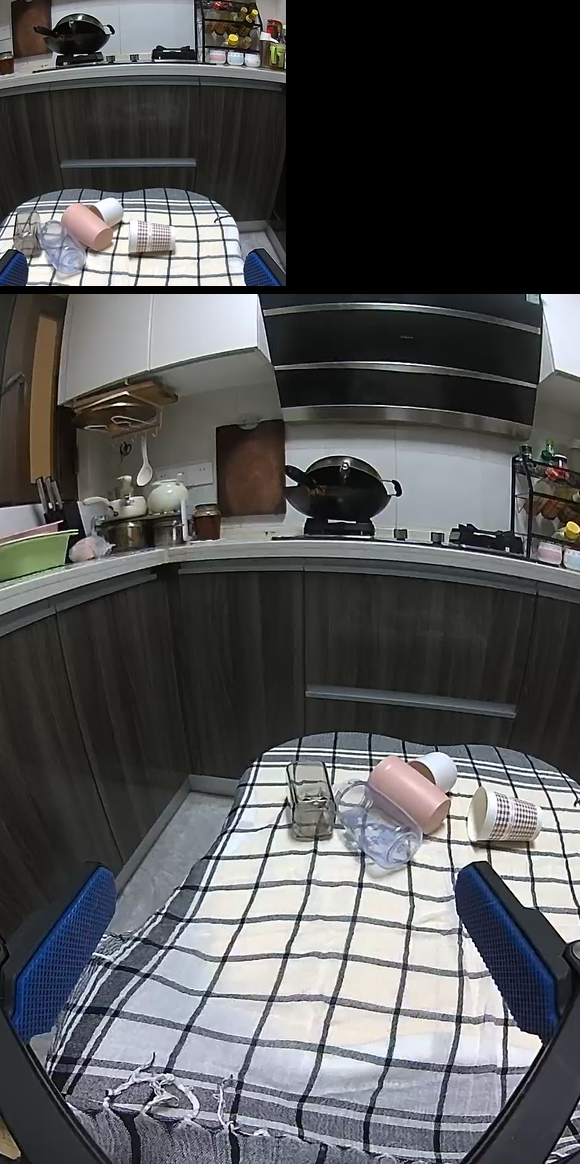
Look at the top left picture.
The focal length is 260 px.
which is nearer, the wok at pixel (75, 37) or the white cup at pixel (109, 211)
the white cup
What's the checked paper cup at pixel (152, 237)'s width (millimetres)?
94 mm
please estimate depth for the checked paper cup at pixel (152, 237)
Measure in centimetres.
50.8 cm
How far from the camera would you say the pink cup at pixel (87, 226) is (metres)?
0.533 m
